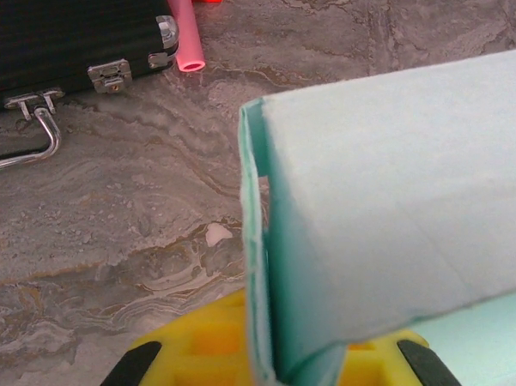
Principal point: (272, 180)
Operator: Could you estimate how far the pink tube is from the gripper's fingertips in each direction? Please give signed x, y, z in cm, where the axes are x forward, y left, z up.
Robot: (17.8, 6.7, 13.2)
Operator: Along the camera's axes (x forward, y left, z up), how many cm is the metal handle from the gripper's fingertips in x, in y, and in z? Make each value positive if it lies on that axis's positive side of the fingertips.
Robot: (13.2, 15.7, 8.0)
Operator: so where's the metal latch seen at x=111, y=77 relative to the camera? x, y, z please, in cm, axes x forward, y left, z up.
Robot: (23.4, 11.3, 7.2)
